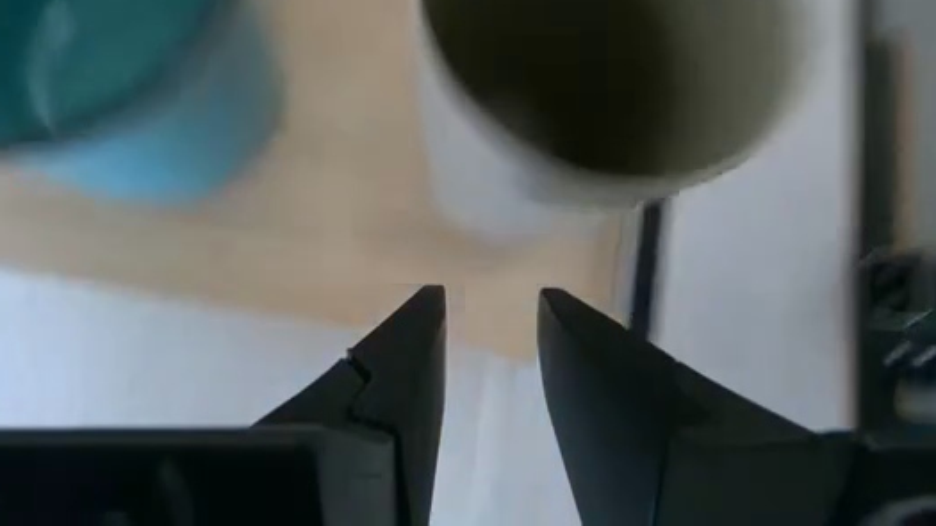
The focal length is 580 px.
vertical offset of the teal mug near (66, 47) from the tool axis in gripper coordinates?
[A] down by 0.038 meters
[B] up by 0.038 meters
B
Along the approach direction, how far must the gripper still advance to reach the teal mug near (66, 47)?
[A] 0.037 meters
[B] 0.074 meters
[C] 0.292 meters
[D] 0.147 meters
D
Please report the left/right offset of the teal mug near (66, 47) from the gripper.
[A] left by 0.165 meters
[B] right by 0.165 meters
A
